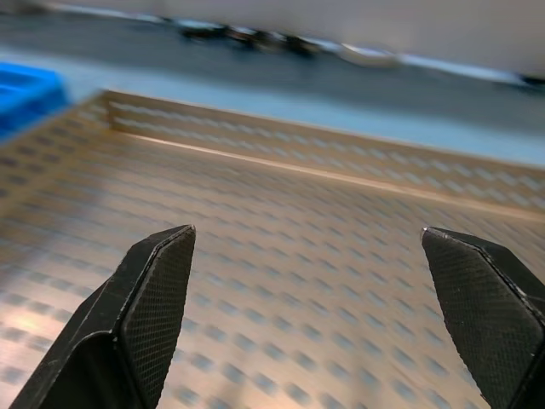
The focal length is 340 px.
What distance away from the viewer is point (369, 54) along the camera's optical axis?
1.566 ft

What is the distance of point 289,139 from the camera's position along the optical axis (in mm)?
265

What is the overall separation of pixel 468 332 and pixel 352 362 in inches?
3.53

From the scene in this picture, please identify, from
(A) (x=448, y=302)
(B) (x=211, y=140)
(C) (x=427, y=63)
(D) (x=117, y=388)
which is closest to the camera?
(D) (x=117, y=388)

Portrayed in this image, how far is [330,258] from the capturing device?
0.666 feet

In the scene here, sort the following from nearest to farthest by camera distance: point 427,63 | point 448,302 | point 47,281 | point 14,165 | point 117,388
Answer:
point 117,388 → point 448,302 → point 47,281 → point 14,165 → point 427,63

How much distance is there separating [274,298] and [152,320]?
0.382 ft

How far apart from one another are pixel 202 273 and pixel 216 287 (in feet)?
0.042

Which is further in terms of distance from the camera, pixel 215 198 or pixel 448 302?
pixel 215 198

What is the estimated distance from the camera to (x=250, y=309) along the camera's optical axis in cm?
17.4

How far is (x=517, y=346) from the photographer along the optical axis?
0.204ft

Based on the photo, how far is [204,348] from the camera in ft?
0.517

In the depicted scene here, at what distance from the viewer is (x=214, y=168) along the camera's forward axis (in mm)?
271

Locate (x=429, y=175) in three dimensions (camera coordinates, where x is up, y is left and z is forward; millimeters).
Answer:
(23, -122, 250)

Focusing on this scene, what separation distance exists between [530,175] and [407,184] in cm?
8.0

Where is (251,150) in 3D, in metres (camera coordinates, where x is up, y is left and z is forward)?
(0.046, 0.012, 0.279)

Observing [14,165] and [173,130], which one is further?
[173,130]

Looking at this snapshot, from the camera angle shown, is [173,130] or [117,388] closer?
[117,388]

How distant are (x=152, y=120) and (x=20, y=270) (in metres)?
0.159

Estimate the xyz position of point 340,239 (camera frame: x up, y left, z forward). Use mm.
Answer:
(-21, -47, 216)

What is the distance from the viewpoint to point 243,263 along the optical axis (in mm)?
197

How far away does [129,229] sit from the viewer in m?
0.215

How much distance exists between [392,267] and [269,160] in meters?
0.131
